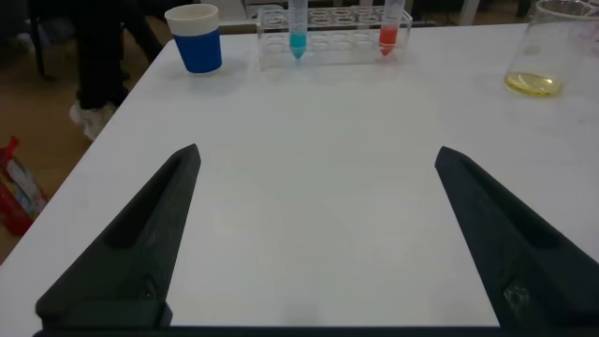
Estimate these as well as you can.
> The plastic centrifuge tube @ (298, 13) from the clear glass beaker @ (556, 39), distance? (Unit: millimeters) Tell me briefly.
Roughly 335 mm.
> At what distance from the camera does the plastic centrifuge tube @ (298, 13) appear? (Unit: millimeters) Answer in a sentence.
It's roughly 451 mm from the lens.
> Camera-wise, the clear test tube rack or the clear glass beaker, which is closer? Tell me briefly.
The clear glass beaker, by the look of it.
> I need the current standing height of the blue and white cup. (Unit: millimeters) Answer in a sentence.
It stands 93 mm high.
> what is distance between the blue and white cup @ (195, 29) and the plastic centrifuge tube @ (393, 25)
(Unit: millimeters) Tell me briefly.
Best guess: 299 mm.
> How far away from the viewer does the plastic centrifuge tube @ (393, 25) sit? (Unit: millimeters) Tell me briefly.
Roughly 467 mm.
